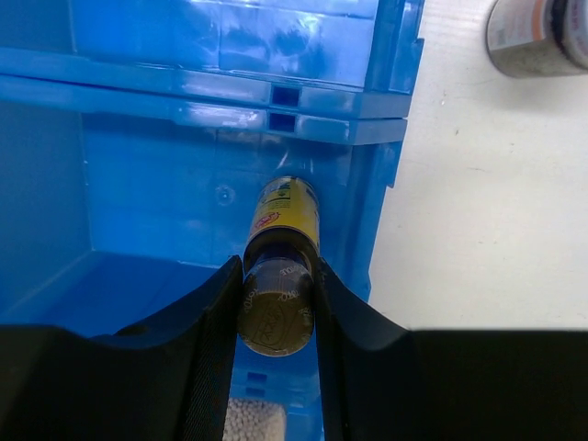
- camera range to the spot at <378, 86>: 213 mm
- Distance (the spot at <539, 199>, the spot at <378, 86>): 161 mm
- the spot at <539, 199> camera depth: 271 mm
